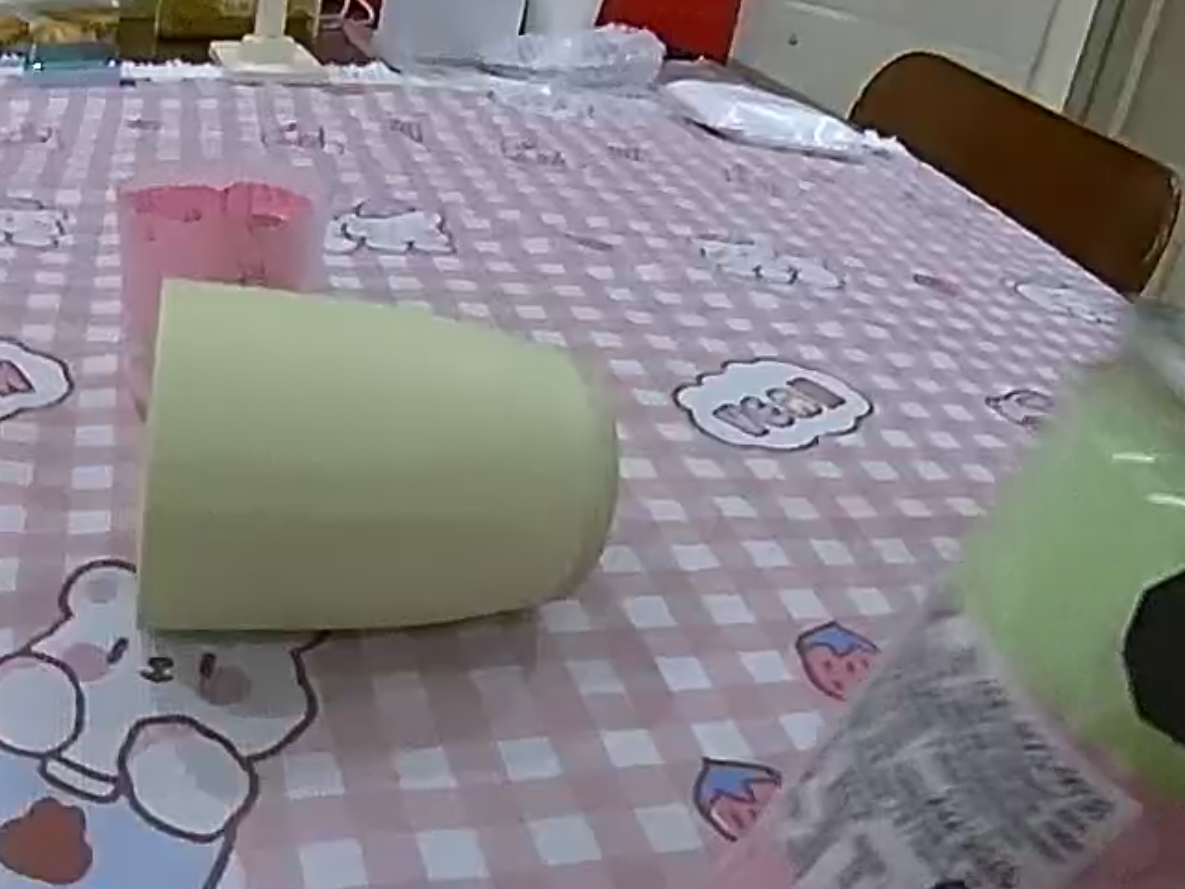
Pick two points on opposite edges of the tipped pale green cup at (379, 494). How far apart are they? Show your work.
Actual span ≈ 7.4 cm
Edges: (374, 633), (387, 303)
Span in the image = √((387 − 374)² + (633 − 303)²) = 330 px
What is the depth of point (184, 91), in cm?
65.4
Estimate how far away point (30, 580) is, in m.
0.263
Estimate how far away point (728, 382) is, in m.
0.438
